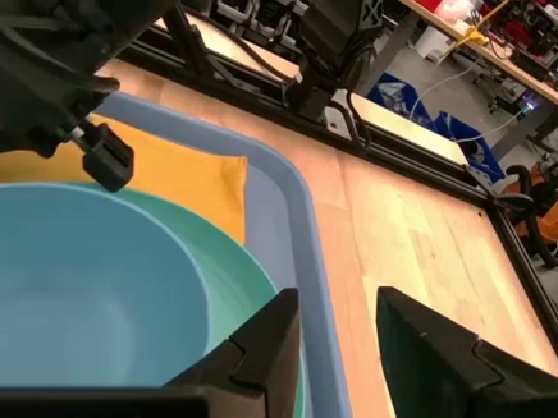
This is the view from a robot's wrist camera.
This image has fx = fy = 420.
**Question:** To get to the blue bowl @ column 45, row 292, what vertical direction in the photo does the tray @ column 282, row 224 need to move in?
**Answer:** down

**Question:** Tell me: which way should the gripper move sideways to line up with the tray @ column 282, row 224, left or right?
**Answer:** left

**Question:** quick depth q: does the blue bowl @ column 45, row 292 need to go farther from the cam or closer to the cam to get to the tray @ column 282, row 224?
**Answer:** farther

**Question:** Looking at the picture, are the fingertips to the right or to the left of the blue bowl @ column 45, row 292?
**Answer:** right

